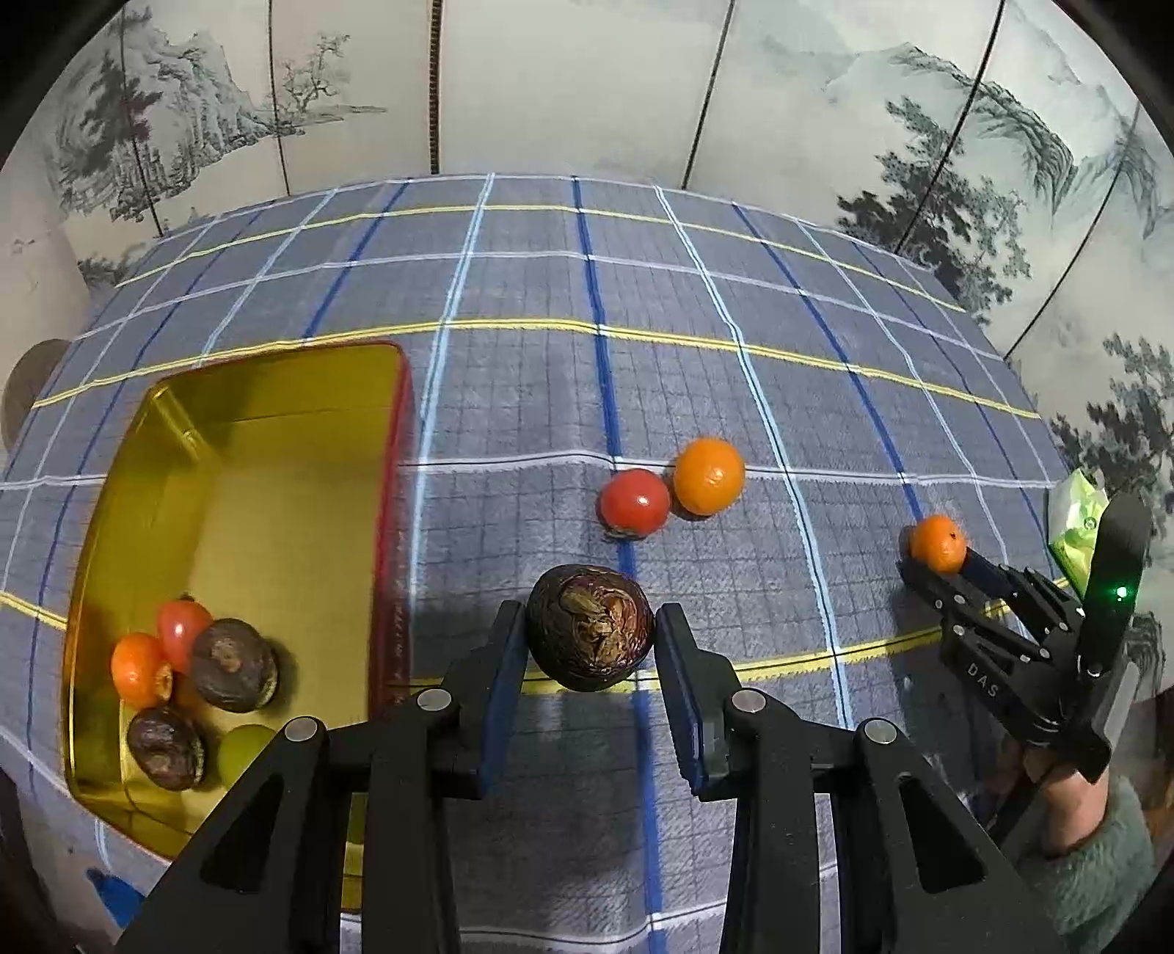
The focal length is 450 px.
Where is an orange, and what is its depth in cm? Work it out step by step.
Position in the image: (708, 475)
Edges: (708, 437), (708, 516)
Size in the image = 516 − 437 = 79 px
Actual size ≈ 3.8 cm
Depth = focal length × actual size ÷ size in the image = 450 × 3.8 ÷ 79 = 21.6 cm
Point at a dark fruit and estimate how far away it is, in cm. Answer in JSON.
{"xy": [591, 627], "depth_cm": 10.8}
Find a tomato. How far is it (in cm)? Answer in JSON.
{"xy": [634, 503], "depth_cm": 19.1}
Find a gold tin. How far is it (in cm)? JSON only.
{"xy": [243, 410], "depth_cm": 20.5}
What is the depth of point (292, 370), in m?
0.193
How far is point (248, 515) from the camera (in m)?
0.185
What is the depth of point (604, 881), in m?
0.125
